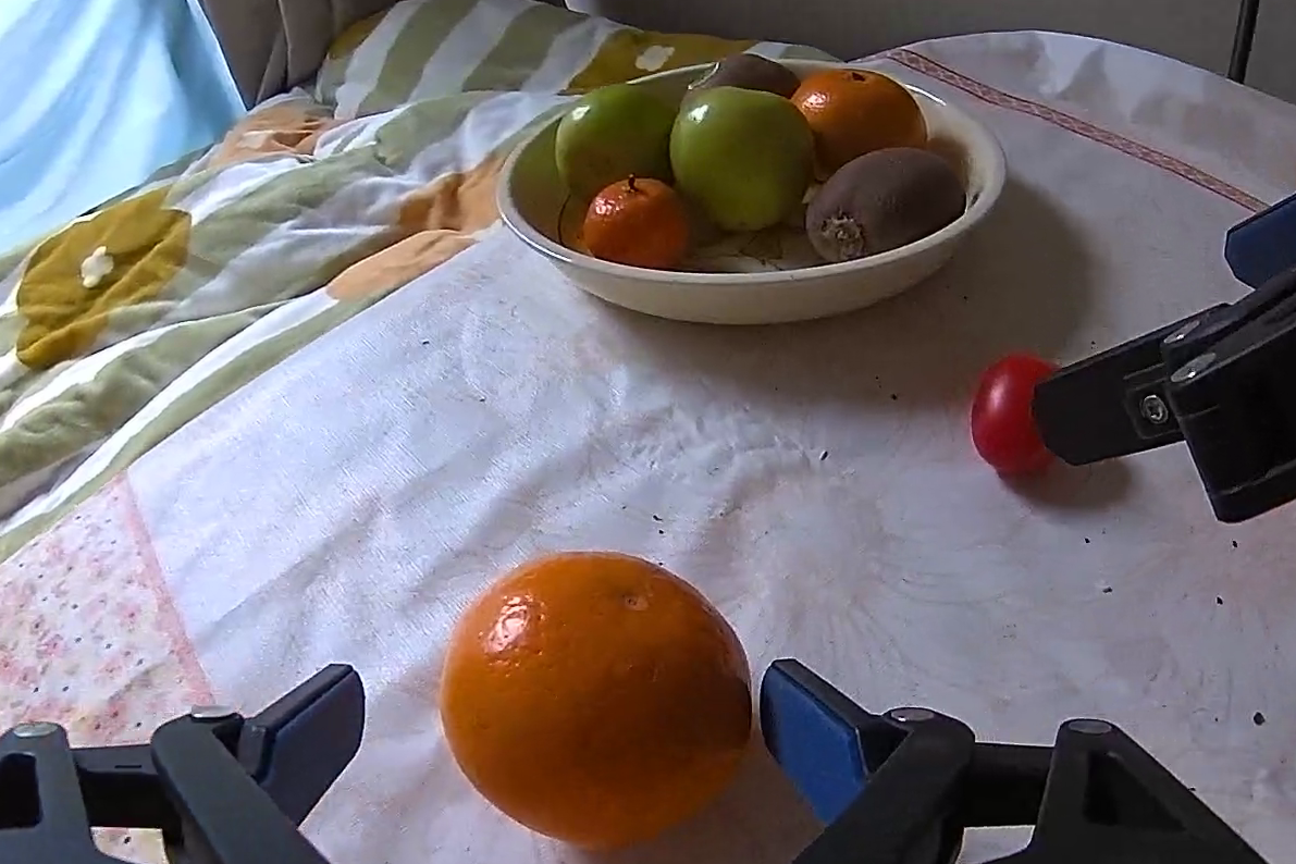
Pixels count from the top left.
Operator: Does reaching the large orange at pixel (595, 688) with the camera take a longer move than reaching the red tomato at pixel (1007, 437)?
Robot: No
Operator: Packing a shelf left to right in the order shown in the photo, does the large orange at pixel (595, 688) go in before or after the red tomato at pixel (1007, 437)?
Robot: Before
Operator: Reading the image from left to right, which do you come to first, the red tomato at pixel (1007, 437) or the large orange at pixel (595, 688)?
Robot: The large orange
